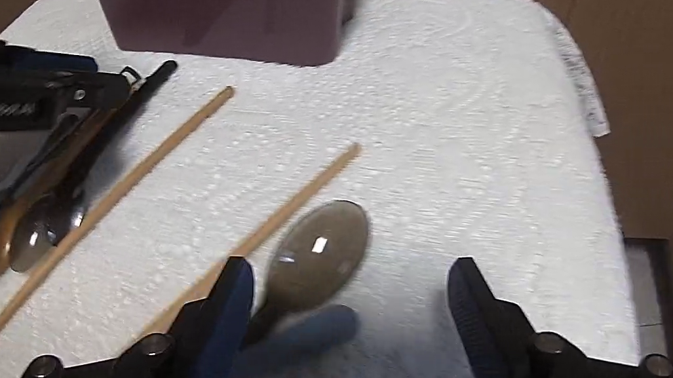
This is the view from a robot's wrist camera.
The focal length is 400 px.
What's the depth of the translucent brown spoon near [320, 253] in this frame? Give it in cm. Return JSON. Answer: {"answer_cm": 16.0}
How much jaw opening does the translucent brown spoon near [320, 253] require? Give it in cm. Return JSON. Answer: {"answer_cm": 2.8}
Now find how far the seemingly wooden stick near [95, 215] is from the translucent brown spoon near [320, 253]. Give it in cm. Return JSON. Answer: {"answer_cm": 11.3}
